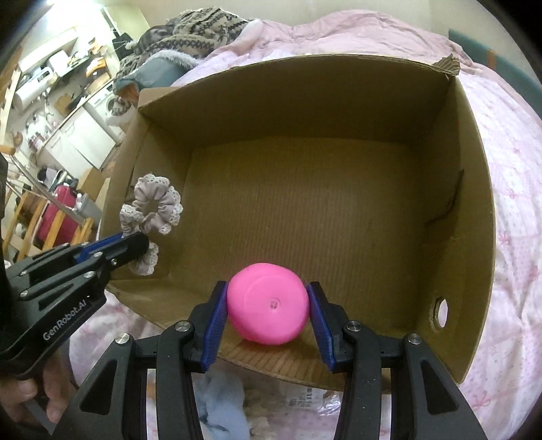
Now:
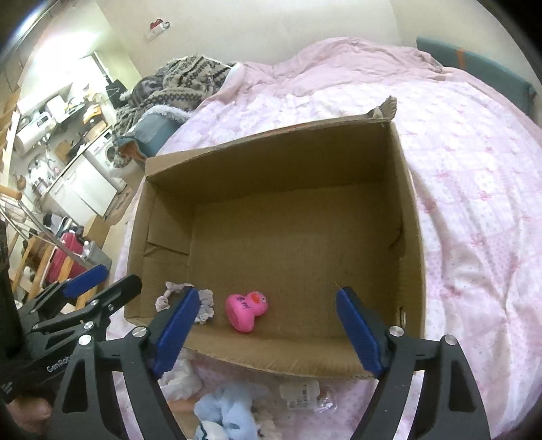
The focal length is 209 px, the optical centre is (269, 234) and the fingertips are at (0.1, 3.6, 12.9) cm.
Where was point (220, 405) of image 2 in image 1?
[205, 399]
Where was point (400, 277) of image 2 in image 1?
[444, 261]
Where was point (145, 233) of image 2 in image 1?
[129, 174]
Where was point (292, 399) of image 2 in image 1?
[294, 397]
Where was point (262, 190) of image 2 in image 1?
[278, 133]
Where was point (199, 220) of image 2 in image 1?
[196, 163]
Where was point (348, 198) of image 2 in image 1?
[382, 157]
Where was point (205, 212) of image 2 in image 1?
[205, 155]
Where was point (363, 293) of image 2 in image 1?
[391, 273]
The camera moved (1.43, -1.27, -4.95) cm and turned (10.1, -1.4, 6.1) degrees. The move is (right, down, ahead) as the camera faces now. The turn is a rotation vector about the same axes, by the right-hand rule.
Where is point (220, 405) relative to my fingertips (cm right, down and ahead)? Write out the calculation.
Match in image 1: (205, 399)
Lens distortion: large, but it mostly cancels out here
With the camera's turn undone = (205, 399) rotated by (-10.1, 1.4, -6.1) degrees = (222, 475)
Parallax in y = 475 - 405 = 70 px
Pixels from centre = 475 - 234 = 241 px
Depth = (focal length × move down - pixels from centre × move ahead) / parallax = (209 × (-1.27) - 241 × (-4.95)) / 70 = (-265.43 - (-1192.95)) / 70 = 927.52 / 70 = 13.3 cm
Right of the camera ≈ -4.3 cm
Down from the camera ≈ 14.9 cm
Offset = (right, down, depth) - fingertips = (-4.3, 14.9, 13.3) - (0.1, 3.6, 12.9) = (-4.4, 11.3, 0.4) cm
Would closing now pinch that exact spot? no
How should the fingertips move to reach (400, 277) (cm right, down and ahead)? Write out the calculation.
Match in image 1: (444, 261)
Lens distortion: too large to triangulate
Estimated depth ≈ 14.6 cm
Right of the camera ≈ 10.9 cm
Down from the camera ≈ 3.6 cm
Offset = (right, down, depth) - fingertips = (10.9, 3.6, 14.6) - (0.1, 3.6, 12.9) = (10.8, 0.0, 1.7) cm
Would closing now pinch that exact spot? no
